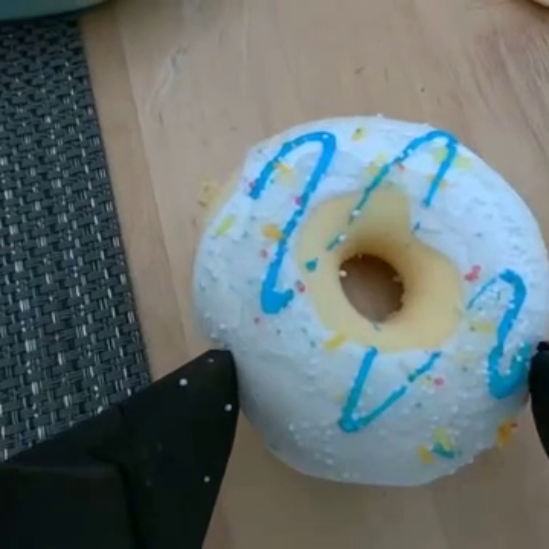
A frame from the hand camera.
how far left-right is the white donut located at (380,401) relative to the hand
In centimeters, please.
0.3 cm to the left, approximately.
